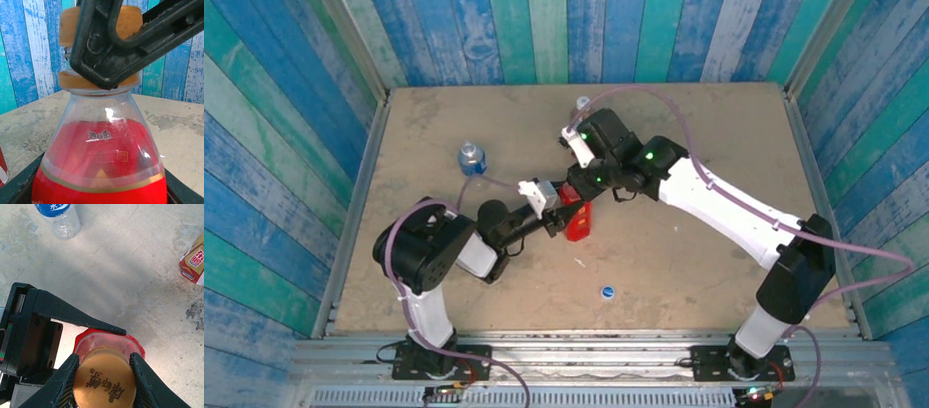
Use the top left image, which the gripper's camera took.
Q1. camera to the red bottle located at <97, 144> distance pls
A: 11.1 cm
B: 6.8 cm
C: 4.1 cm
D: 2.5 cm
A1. B

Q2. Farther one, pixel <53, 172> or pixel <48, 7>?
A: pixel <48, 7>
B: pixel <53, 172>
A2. A

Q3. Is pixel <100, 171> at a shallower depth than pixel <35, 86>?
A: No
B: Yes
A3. B

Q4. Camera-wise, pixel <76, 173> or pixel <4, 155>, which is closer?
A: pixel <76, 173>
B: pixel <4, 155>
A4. A

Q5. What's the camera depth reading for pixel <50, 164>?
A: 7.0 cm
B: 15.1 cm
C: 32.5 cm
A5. A

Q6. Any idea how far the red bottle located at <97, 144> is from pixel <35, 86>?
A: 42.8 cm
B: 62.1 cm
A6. B

